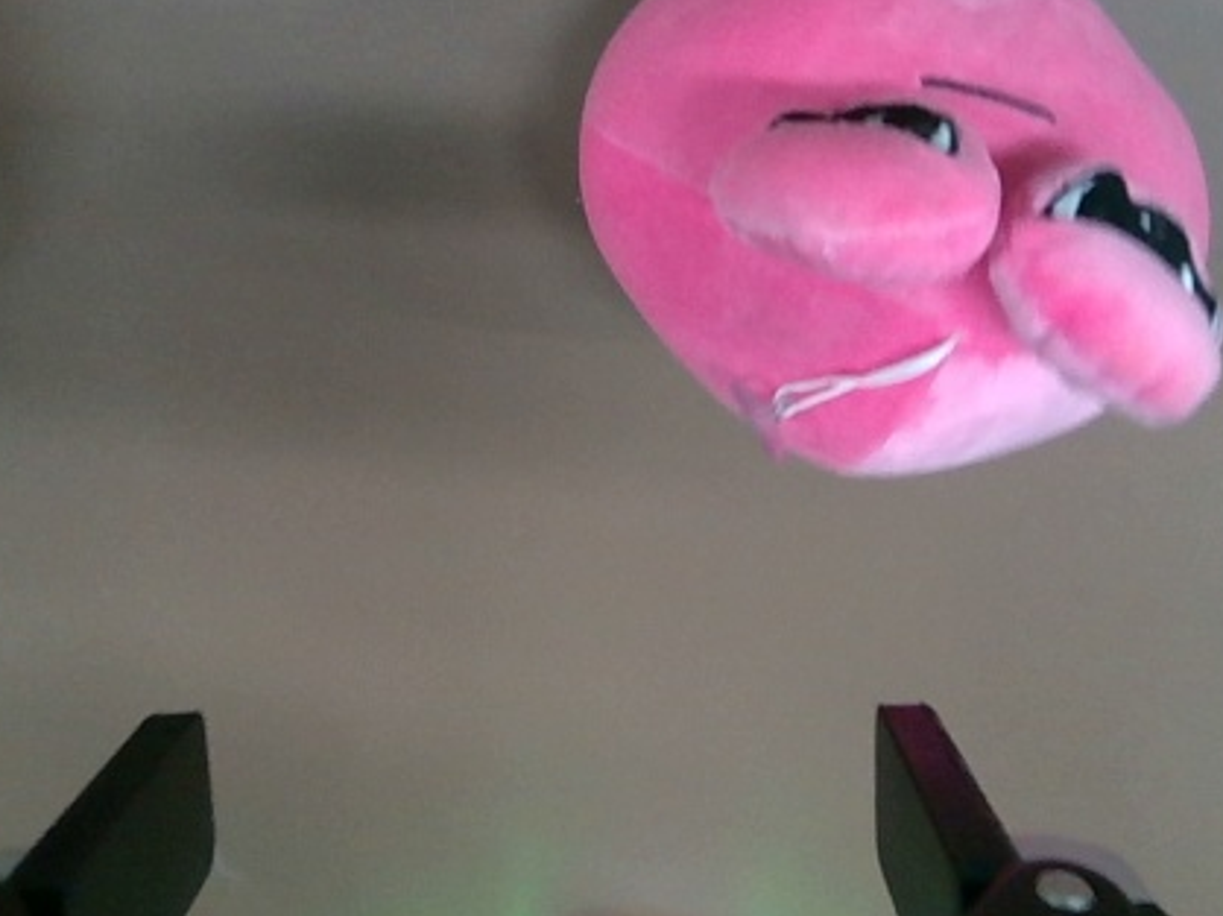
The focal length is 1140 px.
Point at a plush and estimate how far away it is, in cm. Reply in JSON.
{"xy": [893, 191], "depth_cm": 21.9}
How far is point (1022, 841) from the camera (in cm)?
55.5
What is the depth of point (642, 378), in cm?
46.0
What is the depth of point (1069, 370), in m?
0.24
